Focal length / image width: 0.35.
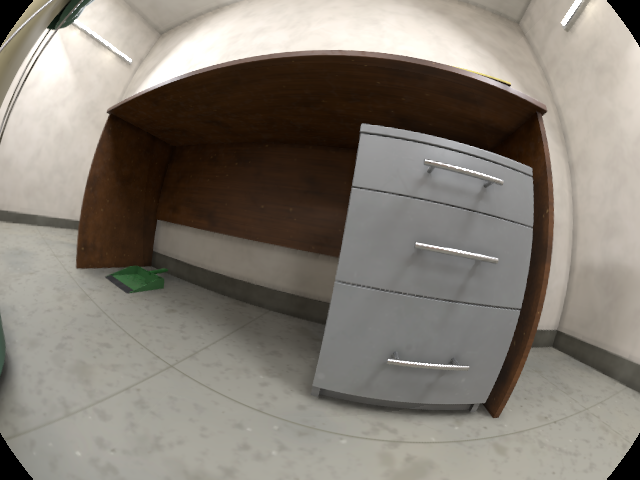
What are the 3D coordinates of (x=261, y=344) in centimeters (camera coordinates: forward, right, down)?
(63.1, -18.1, 32.4)

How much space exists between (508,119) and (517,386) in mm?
817

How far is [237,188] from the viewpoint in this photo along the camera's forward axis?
102.0 cm

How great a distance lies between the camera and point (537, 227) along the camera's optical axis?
13.87 inches

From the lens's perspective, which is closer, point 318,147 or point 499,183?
point 499,183

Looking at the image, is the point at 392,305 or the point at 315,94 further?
the point at 315,94

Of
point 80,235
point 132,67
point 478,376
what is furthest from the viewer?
point 132,67

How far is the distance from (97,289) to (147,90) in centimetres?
78.9

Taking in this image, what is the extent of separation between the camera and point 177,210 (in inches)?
43.01

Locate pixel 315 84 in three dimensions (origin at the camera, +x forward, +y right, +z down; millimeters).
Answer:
(527, -13, -435)

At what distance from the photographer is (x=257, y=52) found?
1.113m

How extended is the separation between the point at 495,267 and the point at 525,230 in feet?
0.382

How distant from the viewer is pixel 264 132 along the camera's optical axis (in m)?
0.891

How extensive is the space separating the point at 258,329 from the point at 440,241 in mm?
653

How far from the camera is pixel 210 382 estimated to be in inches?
14.95

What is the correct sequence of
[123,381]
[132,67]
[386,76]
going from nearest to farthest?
[123,381]
[386,76]
[132,67]

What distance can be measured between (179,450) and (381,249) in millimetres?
485

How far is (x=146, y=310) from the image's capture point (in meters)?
0.592

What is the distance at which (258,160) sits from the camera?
3.304 ft

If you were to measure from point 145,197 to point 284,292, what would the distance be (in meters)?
0.985

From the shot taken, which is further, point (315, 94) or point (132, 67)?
point (132, 67)

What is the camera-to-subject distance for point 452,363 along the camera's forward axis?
35.5 cm

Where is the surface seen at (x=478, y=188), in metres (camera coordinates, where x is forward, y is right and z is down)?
(0.365, 0.317, -0.103)
